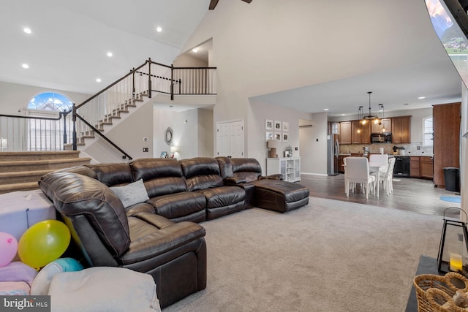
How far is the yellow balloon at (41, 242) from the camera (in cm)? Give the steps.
Edges: (19, 257), (68, 228)
Physical size ≈ 33.5 cm
Size in the image = sqrt((68 - 19)^2 + (257 - 228)^2) = 57 px
Focal length ≈ 220 px
Distance = focal length * physical size / size in the image = 220 * 33.5 / 57 = 129.3 cm
